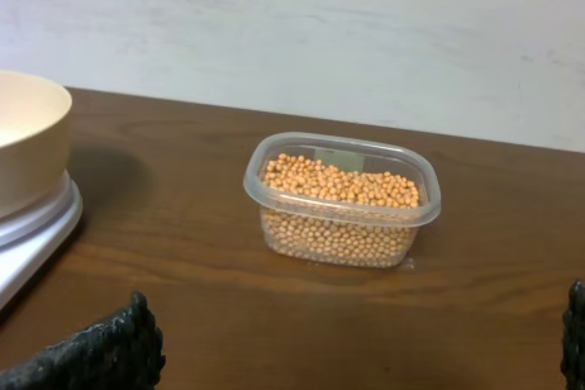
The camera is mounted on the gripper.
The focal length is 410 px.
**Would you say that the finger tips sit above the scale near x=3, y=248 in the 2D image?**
No.

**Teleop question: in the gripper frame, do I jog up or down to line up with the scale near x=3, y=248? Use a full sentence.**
For pointing at the scale near x=3, y=248, the required vertical shift in the tool frame is down.

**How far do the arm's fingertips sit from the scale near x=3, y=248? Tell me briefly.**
Straight-line range from the fingertips to the scale: 12.1 in.

